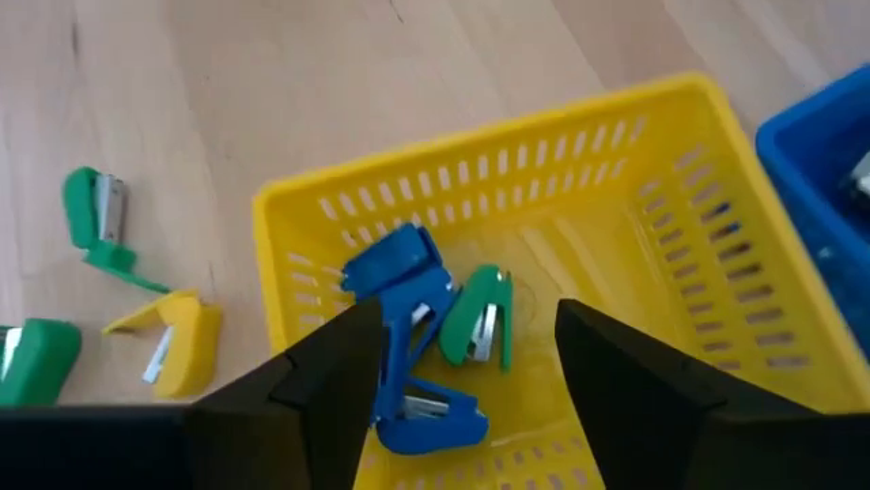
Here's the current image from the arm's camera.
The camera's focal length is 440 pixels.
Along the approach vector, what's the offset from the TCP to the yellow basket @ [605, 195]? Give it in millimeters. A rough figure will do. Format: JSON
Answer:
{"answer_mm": 88}
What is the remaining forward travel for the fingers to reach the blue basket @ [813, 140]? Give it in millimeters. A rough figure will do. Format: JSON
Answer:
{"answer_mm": 79}
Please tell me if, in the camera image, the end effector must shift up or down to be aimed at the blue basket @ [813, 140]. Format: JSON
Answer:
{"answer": "up"}
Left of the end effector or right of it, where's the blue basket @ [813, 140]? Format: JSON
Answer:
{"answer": "right"}
